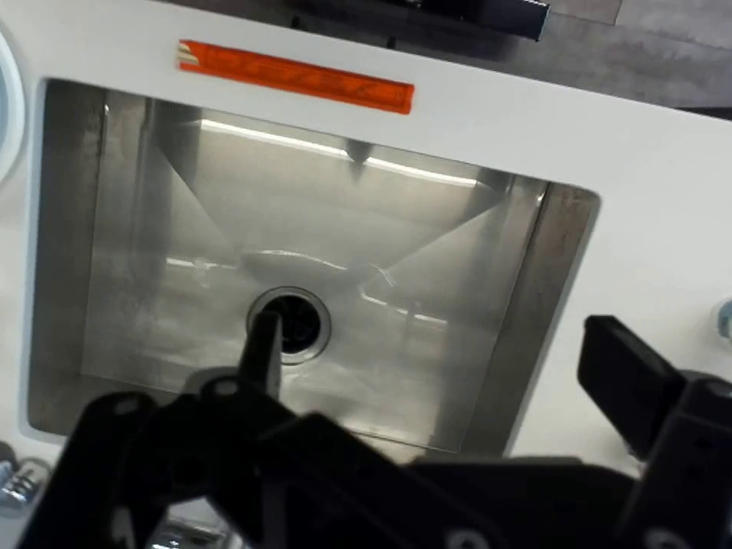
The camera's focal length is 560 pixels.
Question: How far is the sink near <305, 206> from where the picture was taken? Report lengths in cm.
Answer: 70.8 centimetres

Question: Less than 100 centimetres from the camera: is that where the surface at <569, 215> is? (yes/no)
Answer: yes

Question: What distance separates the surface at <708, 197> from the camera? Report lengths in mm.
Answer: 554 millimetres

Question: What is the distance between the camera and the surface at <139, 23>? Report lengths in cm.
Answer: 49.0 centimetres

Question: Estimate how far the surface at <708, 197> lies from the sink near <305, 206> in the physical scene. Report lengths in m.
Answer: 0.428 metres

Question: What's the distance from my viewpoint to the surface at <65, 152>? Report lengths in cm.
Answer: 58.2 centimetres

